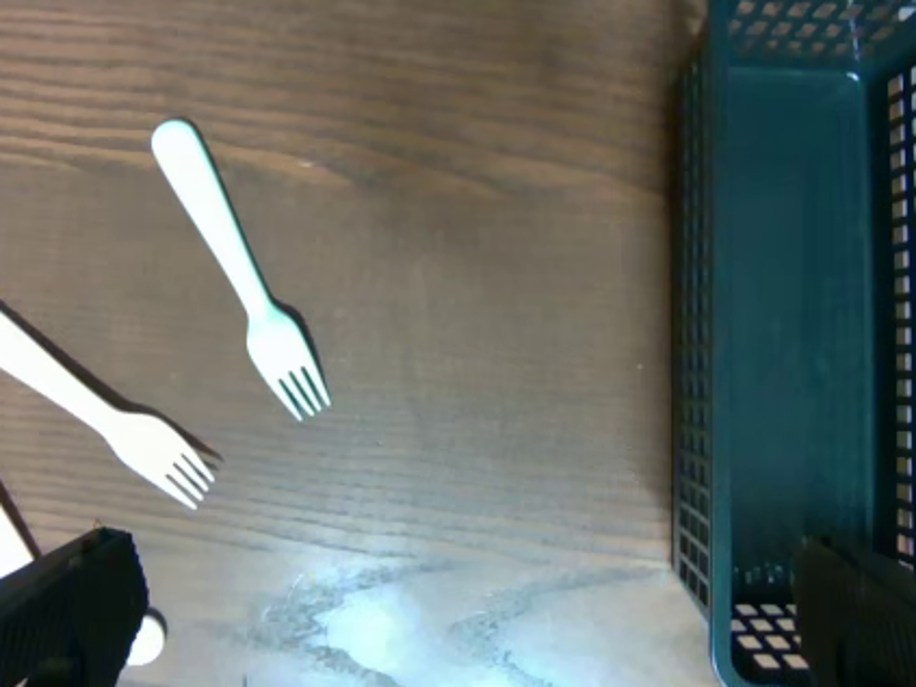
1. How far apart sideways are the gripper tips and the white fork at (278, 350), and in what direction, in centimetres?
9 centimetres left
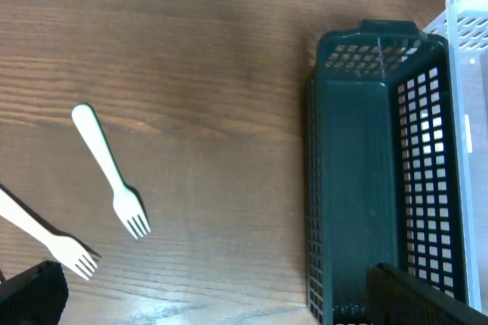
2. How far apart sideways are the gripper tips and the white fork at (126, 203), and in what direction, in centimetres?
9 centimetres left
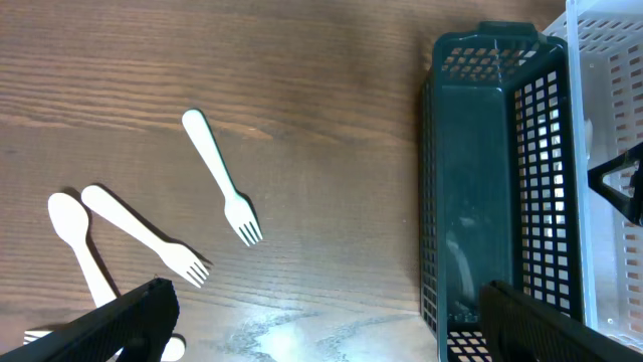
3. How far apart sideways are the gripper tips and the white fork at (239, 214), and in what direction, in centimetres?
9 centimetres left
